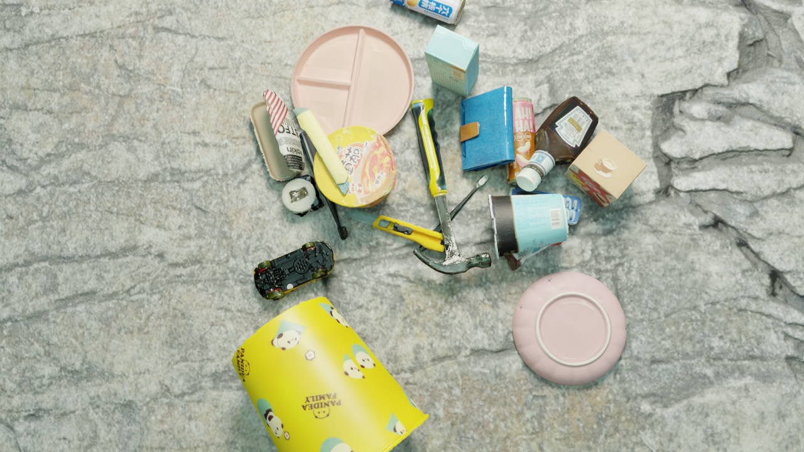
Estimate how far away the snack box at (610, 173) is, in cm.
97.1
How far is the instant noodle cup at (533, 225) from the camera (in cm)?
95.6
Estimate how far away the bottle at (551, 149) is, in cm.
97.4
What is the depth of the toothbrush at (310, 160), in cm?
104.7
